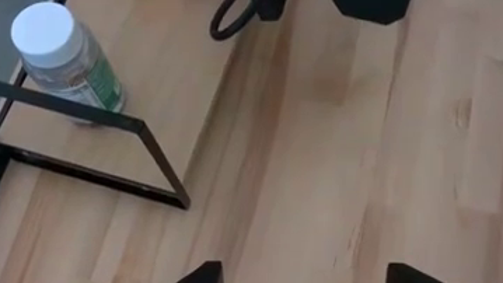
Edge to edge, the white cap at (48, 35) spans 4.7cm.
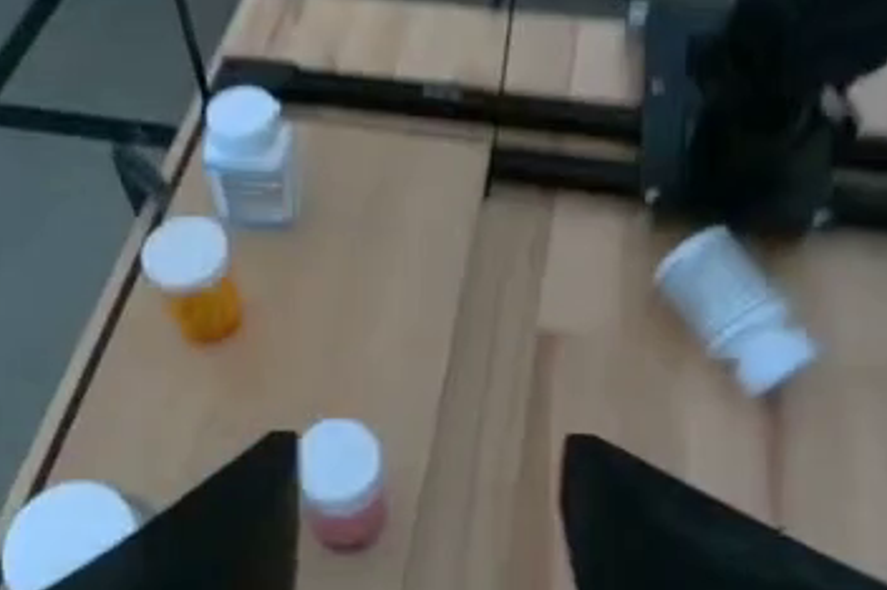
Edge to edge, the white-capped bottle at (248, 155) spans 5.0cm.
